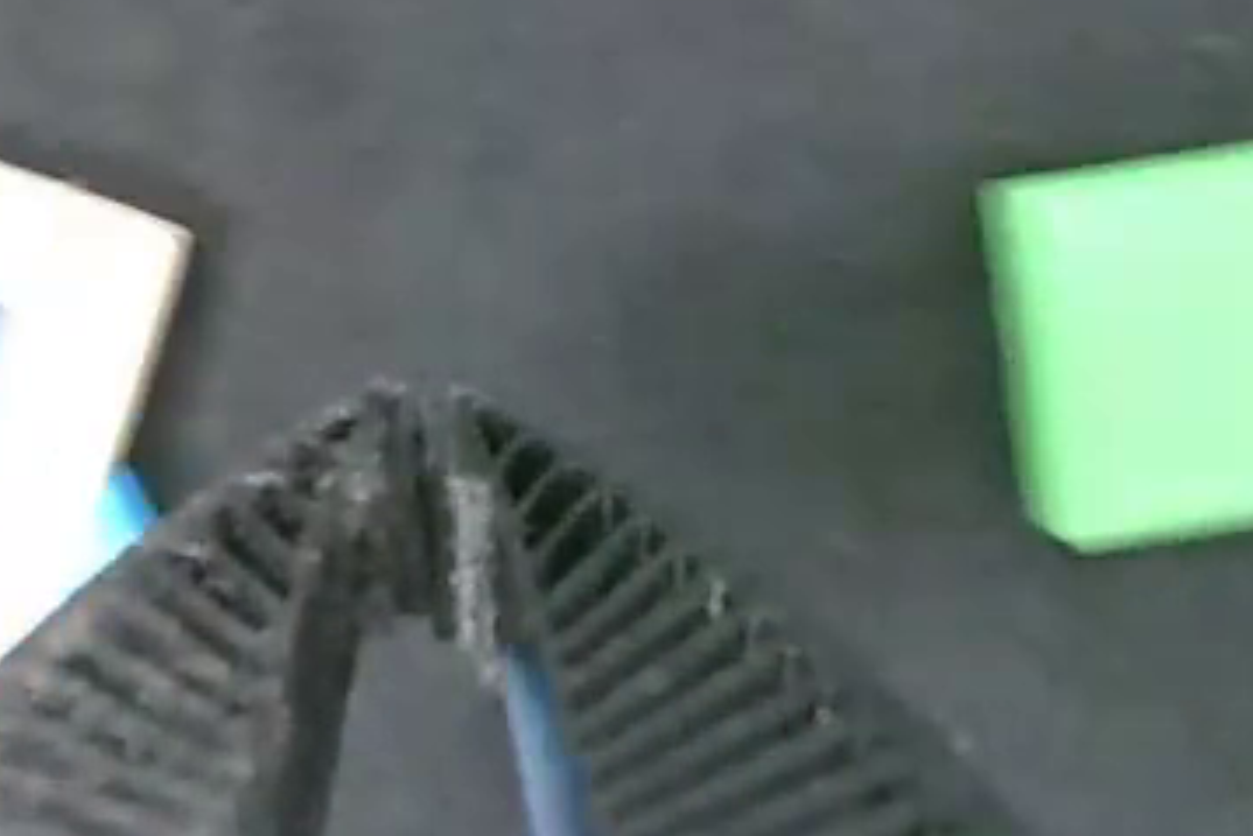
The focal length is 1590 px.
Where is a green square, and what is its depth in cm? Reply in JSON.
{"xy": [1205, 334], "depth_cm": 15.2}
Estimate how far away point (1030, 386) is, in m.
0.15
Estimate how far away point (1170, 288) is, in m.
0.15
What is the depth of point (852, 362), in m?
0.16
